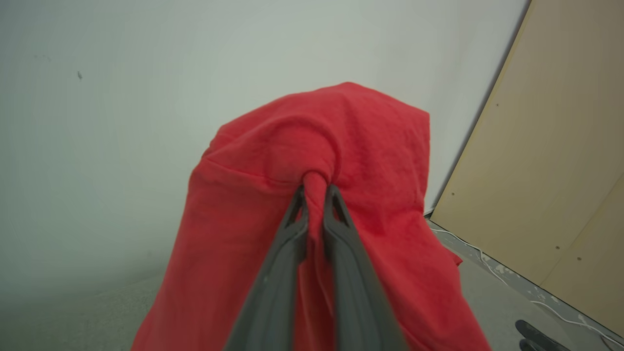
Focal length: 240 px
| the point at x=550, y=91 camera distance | 90 cm. |
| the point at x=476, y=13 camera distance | 77 cm. |
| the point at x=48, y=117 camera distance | 27 cm. |
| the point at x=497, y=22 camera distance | 82 cm. |
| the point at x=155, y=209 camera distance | 39 cm. |
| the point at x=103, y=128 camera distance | 31 cm. |
